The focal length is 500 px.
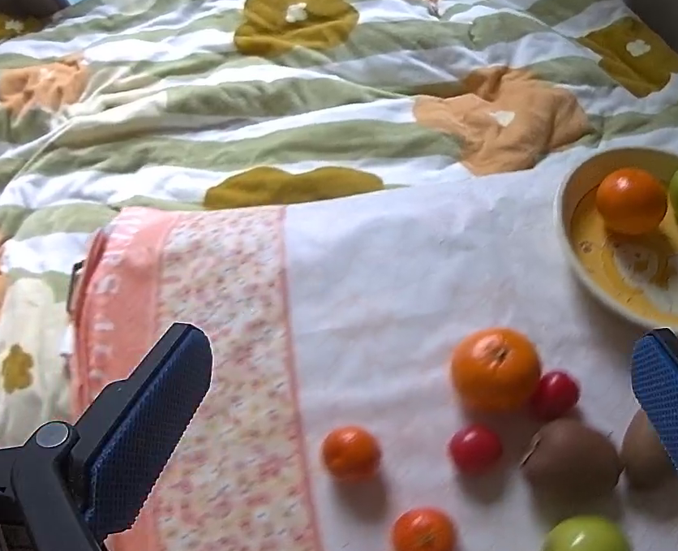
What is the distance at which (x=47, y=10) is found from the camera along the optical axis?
116.6 centimetres

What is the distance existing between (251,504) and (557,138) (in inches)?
26.26

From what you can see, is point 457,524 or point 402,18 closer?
point 457,524

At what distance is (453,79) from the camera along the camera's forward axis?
78.4cm

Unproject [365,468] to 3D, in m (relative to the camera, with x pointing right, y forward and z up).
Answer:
(0.012, 0.285, -0.116)

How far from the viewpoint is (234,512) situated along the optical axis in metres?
0.30

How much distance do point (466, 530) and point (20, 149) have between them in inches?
37.56

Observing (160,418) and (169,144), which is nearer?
(160,418)

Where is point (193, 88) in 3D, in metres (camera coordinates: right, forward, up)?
(-0.264, 0.806, 0.314)

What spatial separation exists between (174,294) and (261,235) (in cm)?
8.9

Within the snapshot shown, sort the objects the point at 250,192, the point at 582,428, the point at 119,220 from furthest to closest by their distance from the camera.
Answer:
the point at 250,192 > the point at 119,220 > the point at 582,428

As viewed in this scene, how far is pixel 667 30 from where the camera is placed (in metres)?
0.99

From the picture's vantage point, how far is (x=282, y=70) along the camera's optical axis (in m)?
0.83

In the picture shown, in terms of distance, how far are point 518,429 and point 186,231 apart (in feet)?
1.03

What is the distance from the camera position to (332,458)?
28.6 cm

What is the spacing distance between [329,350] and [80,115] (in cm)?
74.3

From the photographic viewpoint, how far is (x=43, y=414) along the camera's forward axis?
21.58 inches

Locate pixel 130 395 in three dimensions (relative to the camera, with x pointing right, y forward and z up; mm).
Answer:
(-41, 89, -24)

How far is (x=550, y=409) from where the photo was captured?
0.957 ft

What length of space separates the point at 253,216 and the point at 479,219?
0.20 metres

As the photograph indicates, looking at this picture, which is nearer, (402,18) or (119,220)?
(119,220)

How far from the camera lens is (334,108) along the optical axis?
30.16 inches

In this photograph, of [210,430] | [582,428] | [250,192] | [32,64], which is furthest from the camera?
[32,64]
